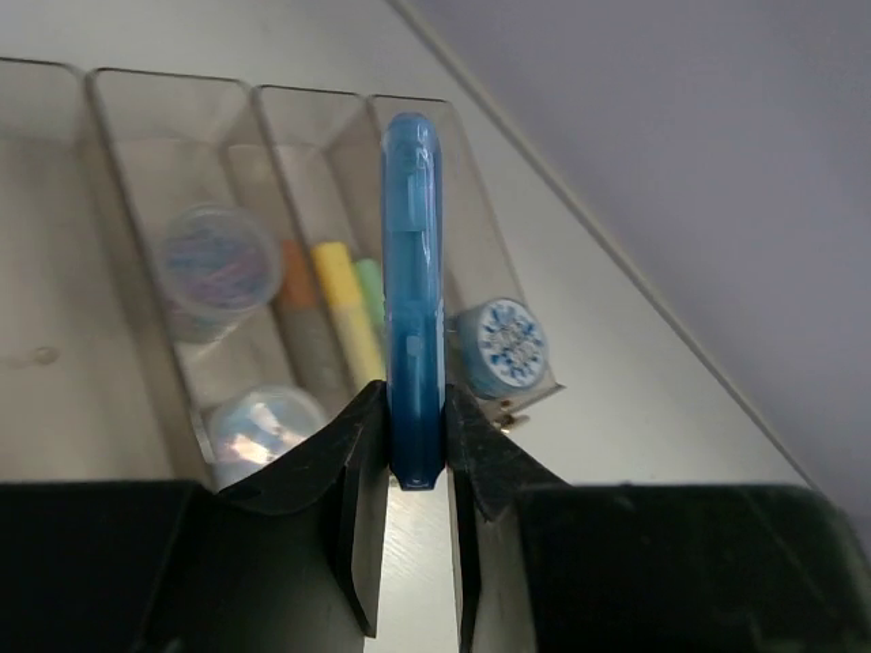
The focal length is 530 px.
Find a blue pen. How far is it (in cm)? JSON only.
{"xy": [410, 143], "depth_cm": 12.2}
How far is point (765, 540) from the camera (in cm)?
3.2
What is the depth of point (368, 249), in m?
0.37
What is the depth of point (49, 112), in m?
0.25
